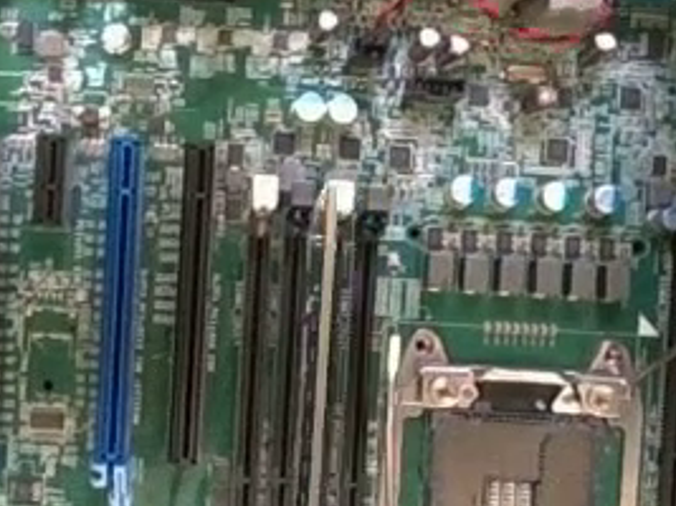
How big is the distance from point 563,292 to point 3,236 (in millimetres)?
160

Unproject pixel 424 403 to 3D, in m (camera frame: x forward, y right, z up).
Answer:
(0.285, 0.024, -0.043)

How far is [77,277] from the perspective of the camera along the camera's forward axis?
0.905ft

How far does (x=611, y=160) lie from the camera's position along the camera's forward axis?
30.4 cm

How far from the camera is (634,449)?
11.76 inches

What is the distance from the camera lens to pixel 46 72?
0.279 m

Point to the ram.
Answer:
(322, 411)

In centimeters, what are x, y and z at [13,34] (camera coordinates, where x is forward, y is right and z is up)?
(27.8, -9.1, 6.1)

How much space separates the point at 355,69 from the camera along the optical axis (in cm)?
29.3

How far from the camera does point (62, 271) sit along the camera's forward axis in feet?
0.902

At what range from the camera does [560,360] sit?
297mm

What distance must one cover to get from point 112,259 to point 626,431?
0.514 ft

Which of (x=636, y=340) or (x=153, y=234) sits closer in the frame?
(x=153, y=234)

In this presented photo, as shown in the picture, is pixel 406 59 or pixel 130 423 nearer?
pixel 130 423

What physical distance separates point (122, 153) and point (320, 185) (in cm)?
5.6

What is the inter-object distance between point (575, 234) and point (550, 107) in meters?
0.037

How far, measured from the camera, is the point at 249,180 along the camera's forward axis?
286 mm

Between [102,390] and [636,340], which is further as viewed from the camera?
[636,340]
